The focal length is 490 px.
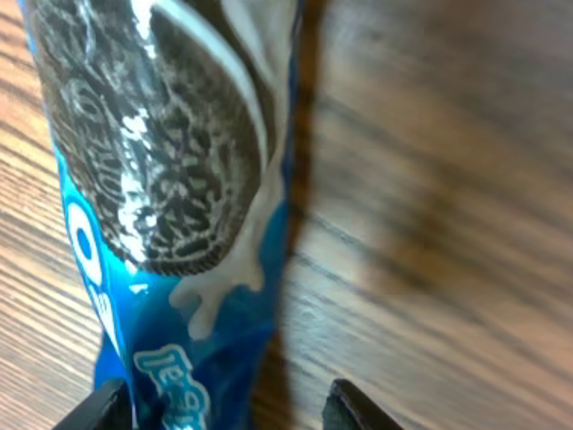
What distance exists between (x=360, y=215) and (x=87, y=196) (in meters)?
0.056

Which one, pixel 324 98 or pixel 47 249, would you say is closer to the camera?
pixel 324 98

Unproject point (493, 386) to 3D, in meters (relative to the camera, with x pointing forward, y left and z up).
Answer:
(0.116, -0.046, -0.039)

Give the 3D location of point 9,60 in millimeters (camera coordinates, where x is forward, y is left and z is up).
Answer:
(104, 62, 35)

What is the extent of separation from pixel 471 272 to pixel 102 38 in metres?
0.084

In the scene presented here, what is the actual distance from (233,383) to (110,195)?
1.86 inches

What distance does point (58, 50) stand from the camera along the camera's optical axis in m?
0.062

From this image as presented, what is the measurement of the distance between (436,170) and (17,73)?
9.3 cm

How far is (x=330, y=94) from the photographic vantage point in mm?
96

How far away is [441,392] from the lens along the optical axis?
4.73 inches

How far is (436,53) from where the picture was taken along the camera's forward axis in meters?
0.090

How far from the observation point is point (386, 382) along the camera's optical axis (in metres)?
0.122

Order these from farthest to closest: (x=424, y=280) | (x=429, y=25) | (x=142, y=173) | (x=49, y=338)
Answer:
1. (x=49, y=338)
2. (x=424, y=280)
3. (x=429, y=25)
4. (x=142, y=173)

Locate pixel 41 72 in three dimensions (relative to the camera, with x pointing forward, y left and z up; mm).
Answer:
(67, 35, 21)

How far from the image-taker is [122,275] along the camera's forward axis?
76 mm

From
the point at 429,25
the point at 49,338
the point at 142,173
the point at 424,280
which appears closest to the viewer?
the point at 142,173

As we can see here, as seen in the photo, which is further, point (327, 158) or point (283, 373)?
point (283, 373)

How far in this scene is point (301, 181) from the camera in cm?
10.4

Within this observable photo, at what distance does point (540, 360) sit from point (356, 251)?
1.80 inches

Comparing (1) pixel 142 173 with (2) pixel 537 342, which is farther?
(2) pixel 537 342

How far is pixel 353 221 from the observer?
0.106 meters

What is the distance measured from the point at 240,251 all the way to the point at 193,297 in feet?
0.036

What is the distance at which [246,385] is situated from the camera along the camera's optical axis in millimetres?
102
